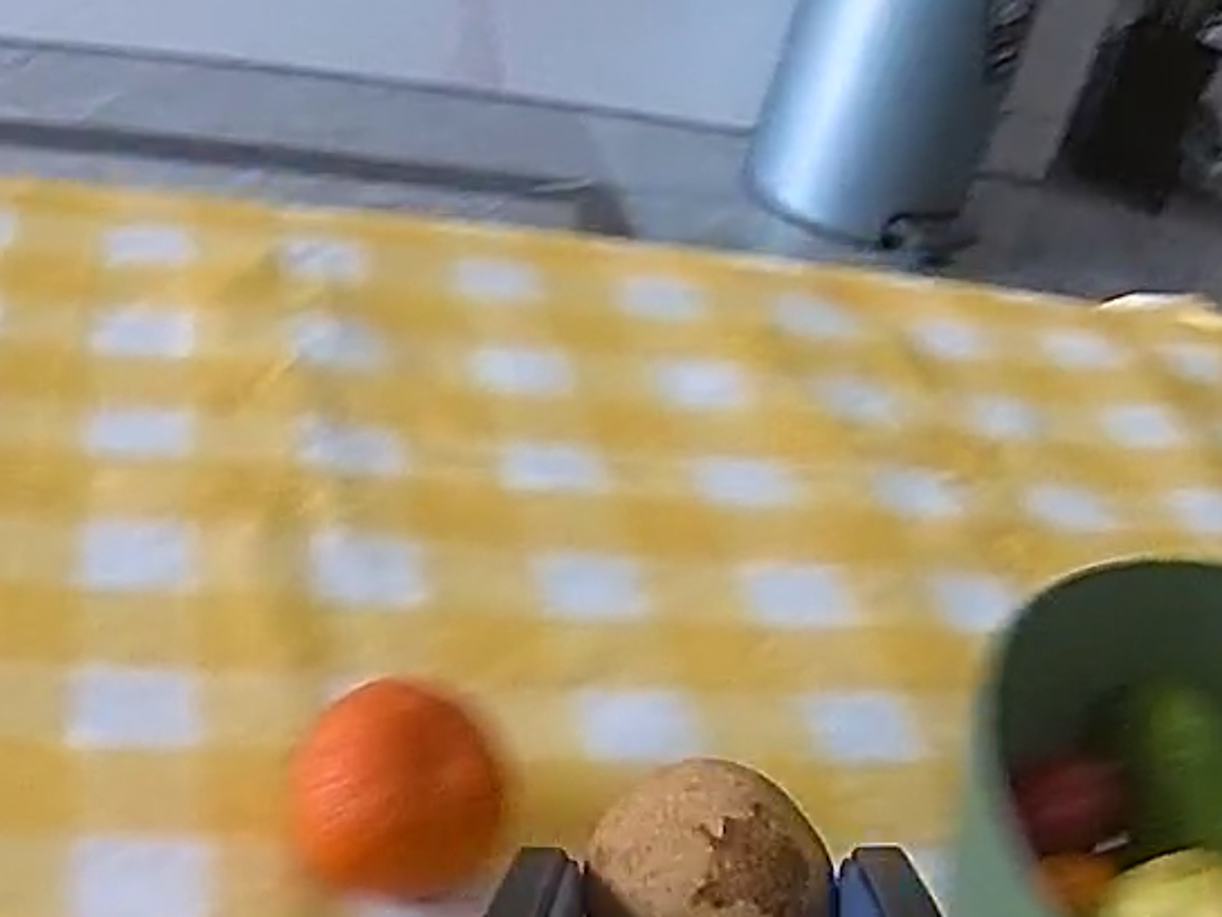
Question: Please check if the orange at pixel (x=400, y=792)'s width goes beyond 6 centimetres.
Options: No | Yes
Answer: No

Question: What's the distance to the orange at pixel (x=400, y=792) from the camera position?
Options: 62.5 centimetres | 33.8 centimetres | 115.4 centimetres
Answer: 33.8 centimetres

Question: Give the 3D distance separating the small brown fruit at pixel (x=699, y=873) and the orange at pixel (x=400, y=792).
Options: 11.2 centimetres | 20.5 centimetres
Answer: 20.5 centimetres

